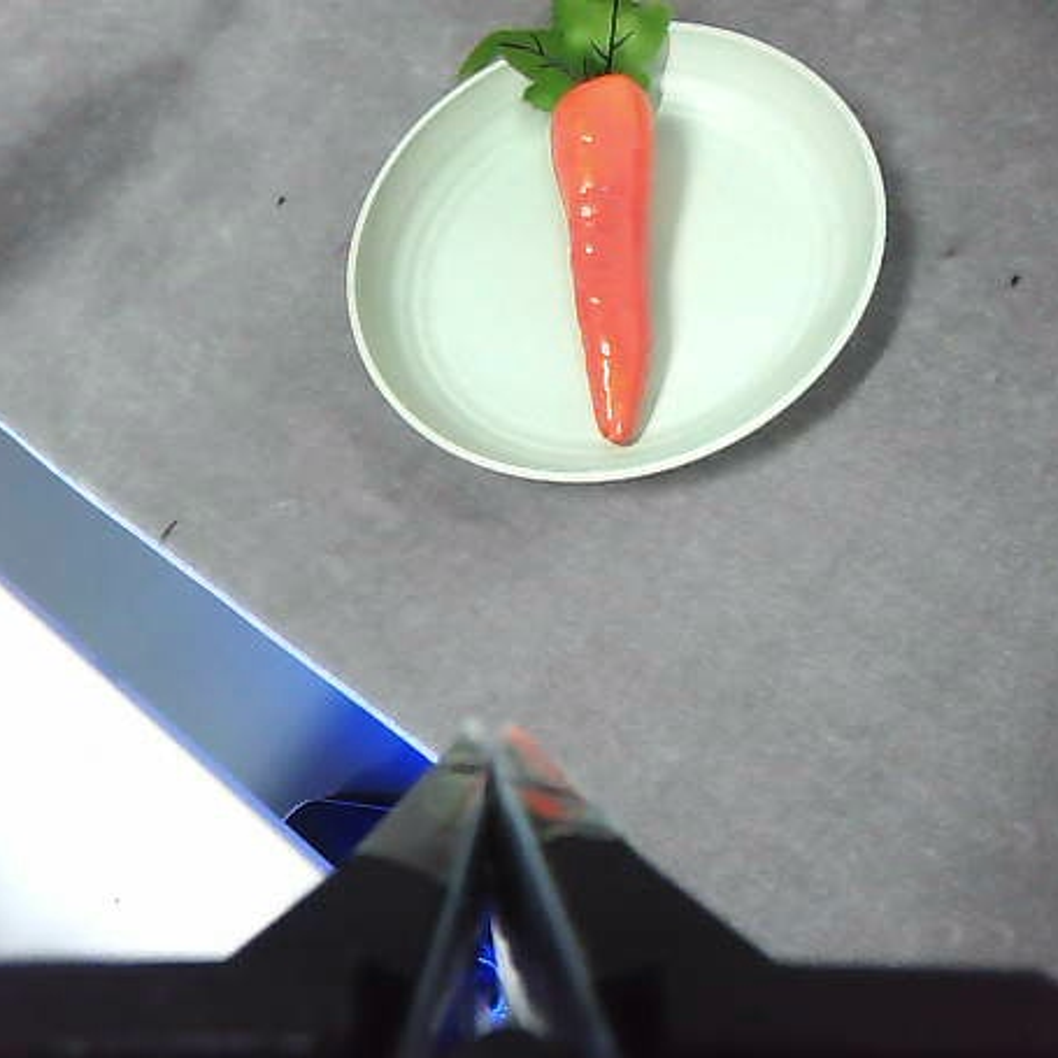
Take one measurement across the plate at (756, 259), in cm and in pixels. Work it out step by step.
True size: about 19.8 cm
Opposite edges: (349, 320), (884, 200)
Size in pixels = sqrt((884 - 349)^2 + (320 - 200)^2) = 548 px
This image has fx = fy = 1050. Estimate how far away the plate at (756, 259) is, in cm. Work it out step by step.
Depth = focal length * true size / size in pixels = 1050 * 19.8 / 548 = 37.9 cm
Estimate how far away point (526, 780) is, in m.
0.115
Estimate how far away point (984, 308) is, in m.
0.370
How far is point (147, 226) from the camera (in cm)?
47.9
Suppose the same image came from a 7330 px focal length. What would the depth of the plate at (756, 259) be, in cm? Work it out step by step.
Depth = focal length * true size / size in pixels = 7330 * 19.8 / 548 = 264.8 cm
